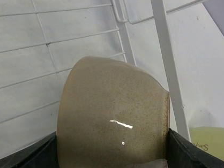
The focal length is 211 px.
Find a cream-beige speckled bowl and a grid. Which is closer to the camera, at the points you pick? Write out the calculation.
Cream-beige speckled bowl: pixel (108, 136), depth ≈ 12.1 cm
Grid: pixel (1, 88), depth ≈ 20.5 cm
Compare the depths: 12.1 < 20.5
Answer: cream-beige speckled bowl
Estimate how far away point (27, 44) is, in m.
0.219
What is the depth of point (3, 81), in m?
0.206
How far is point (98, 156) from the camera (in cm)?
12.2
